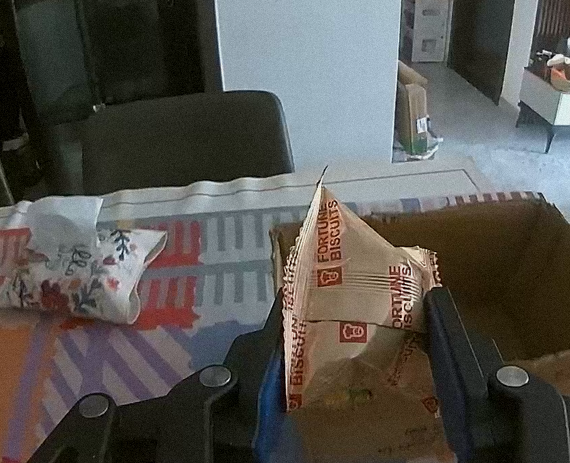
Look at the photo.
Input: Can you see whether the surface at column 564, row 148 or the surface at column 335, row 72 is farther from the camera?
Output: surface at column 564, row 148
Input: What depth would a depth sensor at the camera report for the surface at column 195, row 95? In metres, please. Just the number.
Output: 0.66
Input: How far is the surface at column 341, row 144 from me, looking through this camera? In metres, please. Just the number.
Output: 1.47
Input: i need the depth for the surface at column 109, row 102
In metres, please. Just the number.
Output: 1.42
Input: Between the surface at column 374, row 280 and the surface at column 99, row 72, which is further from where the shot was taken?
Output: surface at column 99, row 72
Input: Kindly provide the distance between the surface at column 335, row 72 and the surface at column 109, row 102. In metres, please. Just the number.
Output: 0.84
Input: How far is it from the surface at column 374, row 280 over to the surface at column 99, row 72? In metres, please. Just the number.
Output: 1.53
